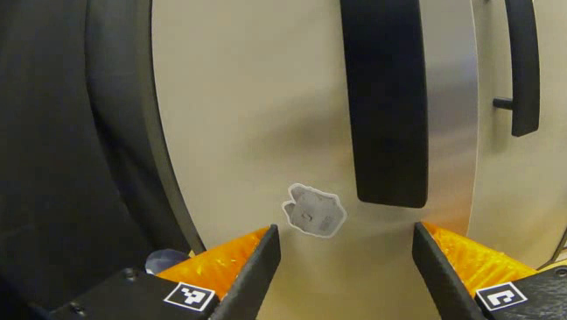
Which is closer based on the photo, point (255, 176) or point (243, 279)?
point (243, 279)

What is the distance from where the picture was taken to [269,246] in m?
0.152

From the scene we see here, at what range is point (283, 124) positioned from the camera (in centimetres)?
15.6

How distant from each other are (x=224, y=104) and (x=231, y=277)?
109 mm

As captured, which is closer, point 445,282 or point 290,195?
point 445,282

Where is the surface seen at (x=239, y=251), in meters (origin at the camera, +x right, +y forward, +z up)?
(-0.025, 0.138, -0.053)

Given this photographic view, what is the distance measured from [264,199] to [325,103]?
83mm

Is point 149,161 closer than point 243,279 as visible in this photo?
No

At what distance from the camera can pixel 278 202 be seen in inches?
7.07

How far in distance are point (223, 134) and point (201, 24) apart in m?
0.079

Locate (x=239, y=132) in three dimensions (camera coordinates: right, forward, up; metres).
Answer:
(-0.027, 0.170, 0.018)

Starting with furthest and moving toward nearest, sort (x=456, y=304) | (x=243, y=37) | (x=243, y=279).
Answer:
(x=243, y=37), (x=243, y=279), (x=456, y=304)

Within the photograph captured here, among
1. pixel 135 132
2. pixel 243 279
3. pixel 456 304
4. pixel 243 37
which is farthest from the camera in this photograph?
pixel 135 132

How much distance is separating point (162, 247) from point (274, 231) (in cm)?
83.7

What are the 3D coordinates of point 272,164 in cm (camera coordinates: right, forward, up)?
(-0.7, 17.0, -0.3)

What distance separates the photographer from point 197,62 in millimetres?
162

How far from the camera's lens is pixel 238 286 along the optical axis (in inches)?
4.18

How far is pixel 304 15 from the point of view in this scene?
0.127 m

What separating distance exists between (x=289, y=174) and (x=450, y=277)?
0.356 ft

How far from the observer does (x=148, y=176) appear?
0.756 metres

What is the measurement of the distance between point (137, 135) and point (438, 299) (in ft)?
2.537

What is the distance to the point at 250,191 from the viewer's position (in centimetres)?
18.5

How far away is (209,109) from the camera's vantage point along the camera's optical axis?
0.172 metres
